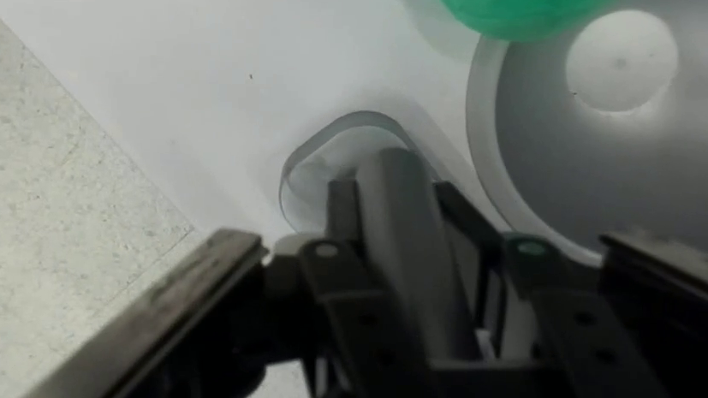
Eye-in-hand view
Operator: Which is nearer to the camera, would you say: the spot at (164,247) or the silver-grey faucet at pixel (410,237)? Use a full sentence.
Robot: Of the two, the spot at (164,247) and the silver-grey faucet at pixel (410,237), the one nearest the camera is the silver-grey faucet at pixel (410,237).
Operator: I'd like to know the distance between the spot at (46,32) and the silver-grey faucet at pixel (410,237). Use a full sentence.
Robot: The segment joining the spot at (46,32) and the silver-grey faucet at pixel (410,237) has a length of 19.6 centimetres.
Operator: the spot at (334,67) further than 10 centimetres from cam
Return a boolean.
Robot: True
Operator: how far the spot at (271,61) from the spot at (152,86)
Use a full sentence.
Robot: The segment joining the spot at (271,61) and the spot at (152,86) has a length of 5.3 centimetres.
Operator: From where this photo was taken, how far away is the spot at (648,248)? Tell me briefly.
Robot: The spot at (648,248) is at a depth of 12.9 centimetres.
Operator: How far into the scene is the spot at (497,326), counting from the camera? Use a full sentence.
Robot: The camera sees the spot at (497,326) at a depth of 12.3 centimetres.
